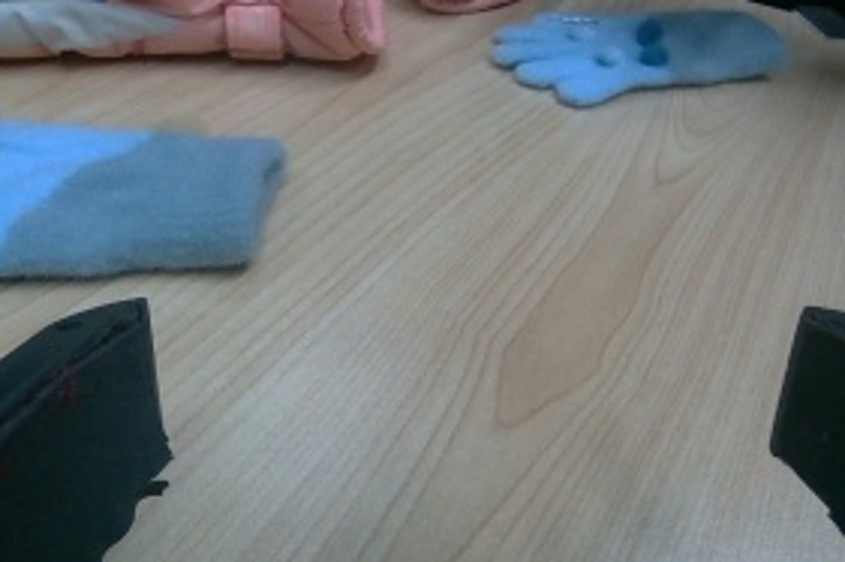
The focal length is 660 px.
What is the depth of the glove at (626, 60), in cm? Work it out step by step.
Real size ≈ 13.7 cm
Edge pixels: (494, 60), (783, 60)
Apparent size = 783 − 494 = 289 px
Depth = focal length × real size ÷ apparent size = 660 × 13.7 ÷ 289 = 31.3 cm
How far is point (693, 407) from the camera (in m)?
0.16
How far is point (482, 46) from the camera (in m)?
0.31
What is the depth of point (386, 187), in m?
0.22
